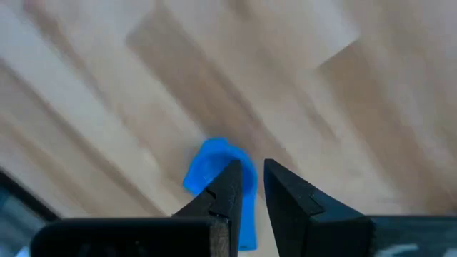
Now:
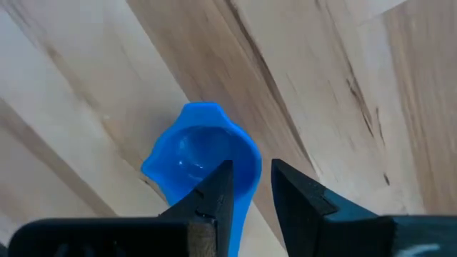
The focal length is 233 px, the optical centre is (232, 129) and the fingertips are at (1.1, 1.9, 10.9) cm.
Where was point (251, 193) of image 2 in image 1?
[252, 197]
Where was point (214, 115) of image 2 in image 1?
[224, 144]
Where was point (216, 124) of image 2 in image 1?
[226, 150]
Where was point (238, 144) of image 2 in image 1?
[240, 162]
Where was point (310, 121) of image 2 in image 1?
[289, 139]
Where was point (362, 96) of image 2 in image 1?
[319, 119]
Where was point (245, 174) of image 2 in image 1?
[247, 184]
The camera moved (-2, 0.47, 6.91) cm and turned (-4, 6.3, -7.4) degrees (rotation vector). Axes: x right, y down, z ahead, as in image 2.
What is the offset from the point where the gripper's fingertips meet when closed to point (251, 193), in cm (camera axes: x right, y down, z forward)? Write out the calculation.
Match in image 1: (252, 197)
Lens distortion: small
Corrected for the turn = (252, 197) rotated by (4, -6.3, 7.4) degrees = (219, 180)
Parallax in x = 219 - 251 = -32 px
Pixels from centre = 219 - 232 = -13 px
Depth = (focal length * move right - pixels from centre * move ahead) / parallax = (233 * (-2) - (-13) * 6.91) / (-32) = (-466 - (-89.83)) / (-32) = -376.17 / (-32) = 11.8 cm
Right of the camera = (x - centre x) * depth / focal length = (251 - 232) * 11.8 / 233 = 1.0 cm
Down from the camera = (y - centre y) * depth / focal length = (193 - 129) * 11.8 / 233 = 3.2 cm
From the fingertips = (right, down, depth) - fingertips = (1.0, 3.2, 11.8) - (1.1, 1.9, 10.9) = (-0.1, 1.3, 0.9) cm
Would closing now pinch that exact spot? maybe
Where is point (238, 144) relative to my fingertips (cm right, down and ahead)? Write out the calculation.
Match in image 1: (240, 162)
Lens distortion: small
Corrected for the turn = (240, 162) rotated by (4, -6.3, 7.4) degrees = (211, 145)
Parallax in x = 211 - 238 = -27 px
Pixels from centre = 211 - 232 = -21 px
Depth = (focal length * move right - pixels from centre * move ahead) / parallax = (233 * (-2) - (-21) * 6.91) / (-27) = (-466 - (-145.11)) / (-27) = -320.89 / (-27) = 11.9 cm
Right of the camera = (x - centre x) * depth / focal length = (238 - 232) * 11.9 / 233 = 0.3 cm
Down from the camera = (y - centre y) * depth / focal length = (144 - 129) * 11.9 / 233 = 0.8 cm
From the fingertips = (right, down, depth) - fingertips = (0.3, 0.8, 11.9) - (1.1, 1.9, 10.9) = (-0.8, -1.1, 1.0) cm
Would closing now pinch that exact spot? maybe
